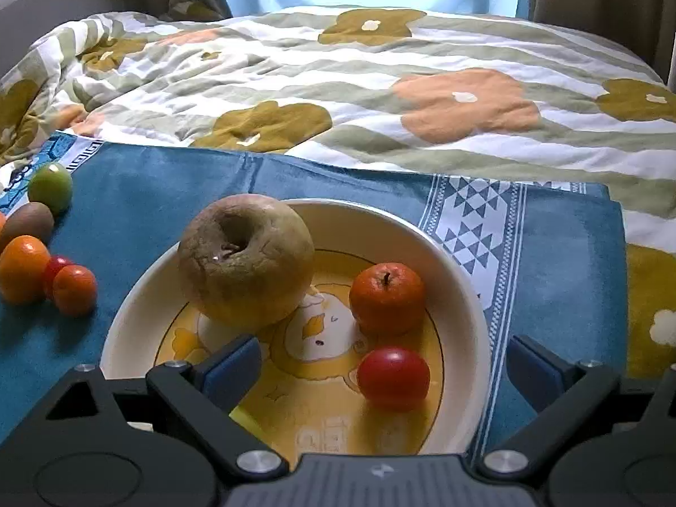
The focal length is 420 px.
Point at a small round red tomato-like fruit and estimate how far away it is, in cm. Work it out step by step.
Location: (392, 375)
Edges: (357, 370), (428, 385)
Span in pixels = √((428 − 357)² + (385 − 370)²) = 73 px
Physical span ≈ 3.4 cm
Distance = focal length × physical span ÷ span in pixels = 420 × 3.4 ÷ 73 = 19.6 cm
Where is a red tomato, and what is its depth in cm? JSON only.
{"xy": [57, 261], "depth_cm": 25.6}
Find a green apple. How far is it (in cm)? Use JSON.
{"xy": [51, 187], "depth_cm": 31.3}
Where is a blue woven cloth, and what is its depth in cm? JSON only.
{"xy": [542, 256], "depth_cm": 25.5}
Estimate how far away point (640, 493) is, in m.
0.043
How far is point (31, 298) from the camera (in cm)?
24.8
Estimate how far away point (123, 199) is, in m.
0.340
